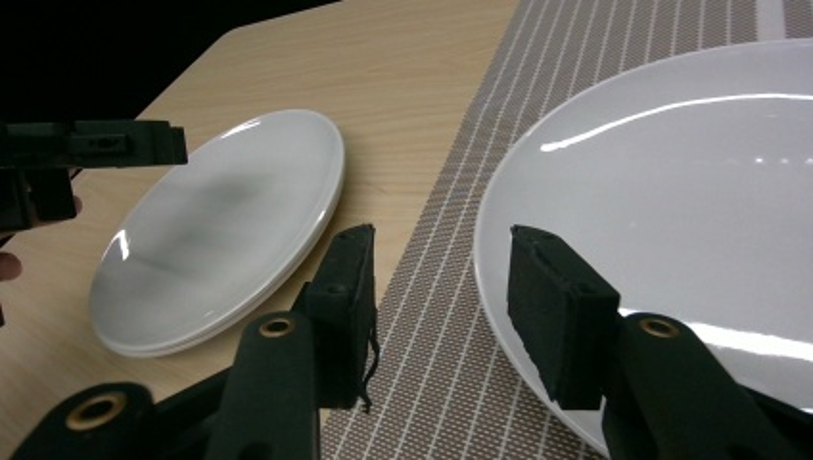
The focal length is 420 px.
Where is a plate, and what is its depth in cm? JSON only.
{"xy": [221, 229], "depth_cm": 30.4}
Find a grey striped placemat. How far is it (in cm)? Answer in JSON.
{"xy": [459, 409], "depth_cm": 16.4}
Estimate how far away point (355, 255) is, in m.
0.090
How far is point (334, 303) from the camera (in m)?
0.075
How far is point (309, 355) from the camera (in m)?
0.065
